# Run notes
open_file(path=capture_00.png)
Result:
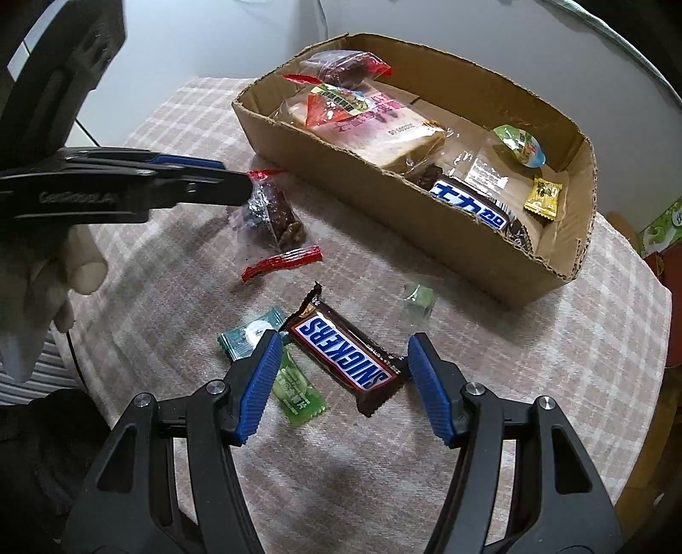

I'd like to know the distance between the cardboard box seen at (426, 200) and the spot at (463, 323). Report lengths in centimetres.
Approx. 8.2 cm.
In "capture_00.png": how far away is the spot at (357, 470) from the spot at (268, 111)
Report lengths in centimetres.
Approx. 27.7 cm.
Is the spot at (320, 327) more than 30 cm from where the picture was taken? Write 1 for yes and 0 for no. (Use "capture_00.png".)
0
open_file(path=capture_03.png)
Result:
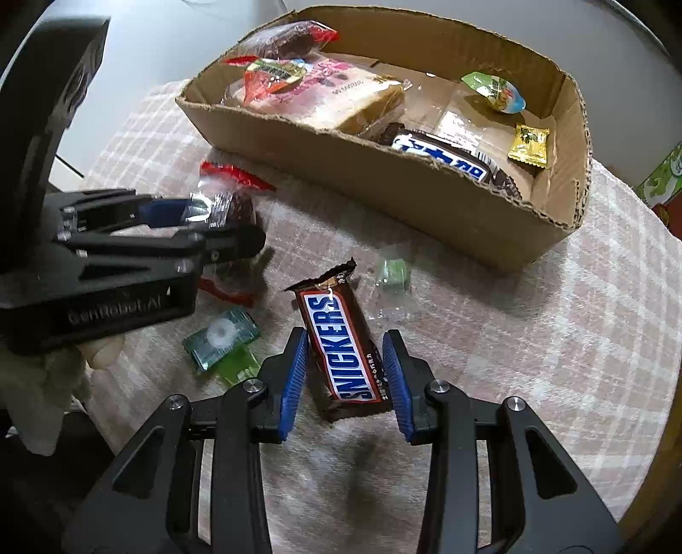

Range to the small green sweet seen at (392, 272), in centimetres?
Approx. 13.3 cm.
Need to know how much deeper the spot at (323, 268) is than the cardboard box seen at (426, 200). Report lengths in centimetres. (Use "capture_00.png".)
Approx. 5.6 cm.
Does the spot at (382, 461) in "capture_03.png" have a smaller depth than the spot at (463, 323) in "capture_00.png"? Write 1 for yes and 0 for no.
1
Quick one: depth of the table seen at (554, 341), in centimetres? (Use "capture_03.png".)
Approx. 10.9 cm.
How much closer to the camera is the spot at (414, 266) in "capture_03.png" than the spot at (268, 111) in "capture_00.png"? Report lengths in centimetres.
5.9 cm.
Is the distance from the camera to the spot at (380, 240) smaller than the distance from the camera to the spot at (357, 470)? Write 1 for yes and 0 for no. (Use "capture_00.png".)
0
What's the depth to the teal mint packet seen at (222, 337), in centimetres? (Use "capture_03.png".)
Approx. 13.4 cm.
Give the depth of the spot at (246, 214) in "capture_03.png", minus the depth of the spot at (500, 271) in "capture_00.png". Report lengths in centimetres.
2.3 cm.
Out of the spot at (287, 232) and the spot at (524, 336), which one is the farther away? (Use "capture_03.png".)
The spot at (287, 232).
